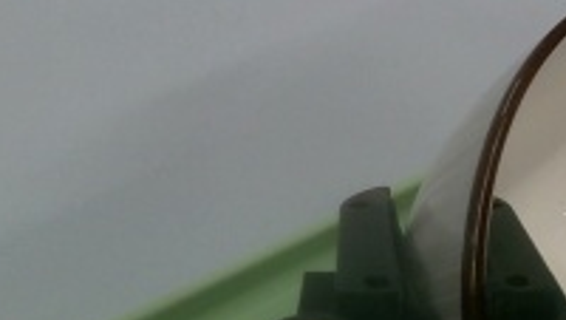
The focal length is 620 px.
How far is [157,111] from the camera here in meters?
0.171

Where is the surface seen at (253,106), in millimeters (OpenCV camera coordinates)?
(-8, -15, 178)

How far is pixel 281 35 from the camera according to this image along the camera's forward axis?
19.2cm

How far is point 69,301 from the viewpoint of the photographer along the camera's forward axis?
5.65 inches

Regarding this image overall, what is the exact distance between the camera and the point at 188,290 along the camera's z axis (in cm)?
14.1

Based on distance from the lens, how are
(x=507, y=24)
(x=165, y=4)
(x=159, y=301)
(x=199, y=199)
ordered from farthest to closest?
(x=507, y=24), (x=165, y=4), (x=199, y=199), (x=159, y=301)

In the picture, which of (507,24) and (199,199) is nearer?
(199,199)

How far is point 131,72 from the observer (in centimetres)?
17.6

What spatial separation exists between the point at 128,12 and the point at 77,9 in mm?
13

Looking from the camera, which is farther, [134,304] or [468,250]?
[134,304]

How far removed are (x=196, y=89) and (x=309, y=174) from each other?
0.039 meters

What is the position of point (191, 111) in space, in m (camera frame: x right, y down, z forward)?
(-0.024, -0.013, 0.173)

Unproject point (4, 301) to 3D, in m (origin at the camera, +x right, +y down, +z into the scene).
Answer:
(-0.060, 0.031, 0.141)

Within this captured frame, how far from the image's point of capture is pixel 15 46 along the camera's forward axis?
0.173 metres

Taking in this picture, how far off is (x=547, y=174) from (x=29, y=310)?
123 mm

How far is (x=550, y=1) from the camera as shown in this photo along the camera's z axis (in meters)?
0.227

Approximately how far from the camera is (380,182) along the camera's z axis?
0.570 ft

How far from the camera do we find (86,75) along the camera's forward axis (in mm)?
172

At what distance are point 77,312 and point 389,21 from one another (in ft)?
0.426

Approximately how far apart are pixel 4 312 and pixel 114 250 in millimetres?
26

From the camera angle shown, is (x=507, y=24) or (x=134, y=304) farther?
(x=507, y=24)

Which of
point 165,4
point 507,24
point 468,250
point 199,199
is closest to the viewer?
point 468,250
